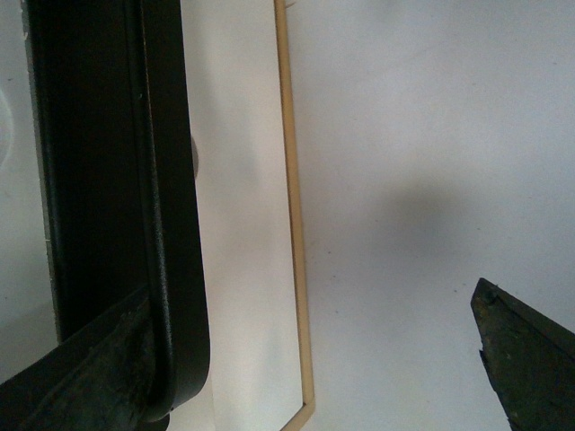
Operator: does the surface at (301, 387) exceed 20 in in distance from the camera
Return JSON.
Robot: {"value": false}
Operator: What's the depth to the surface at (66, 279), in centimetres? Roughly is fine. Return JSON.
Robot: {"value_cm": 9}
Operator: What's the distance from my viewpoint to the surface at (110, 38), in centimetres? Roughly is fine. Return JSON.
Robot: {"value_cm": 8}
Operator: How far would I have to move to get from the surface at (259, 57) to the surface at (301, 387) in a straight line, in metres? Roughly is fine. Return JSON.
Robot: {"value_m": 0.21}
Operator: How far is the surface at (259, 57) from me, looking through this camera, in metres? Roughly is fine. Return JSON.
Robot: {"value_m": 0.22}
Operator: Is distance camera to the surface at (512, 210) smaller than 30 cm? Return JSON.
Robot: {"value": true}
